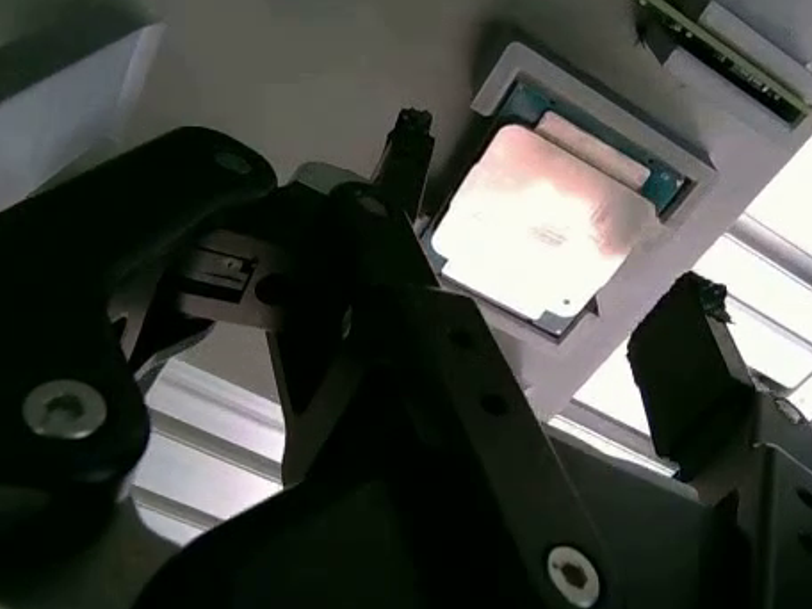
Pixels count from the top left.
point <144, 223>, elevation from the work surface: 8.9 cm
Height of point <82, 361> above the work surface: 11.3 cm
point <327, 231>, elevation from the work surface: 7.1 cm
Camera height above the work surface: 16.5 cm
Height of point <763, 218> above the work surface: 0.0 cm
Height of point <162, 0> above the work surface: 0.0 cm
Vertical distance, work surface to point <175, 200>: 8.3 cm
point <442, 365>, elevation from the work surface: 10.2 cm
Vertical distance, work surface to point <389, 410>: 10.1 cm
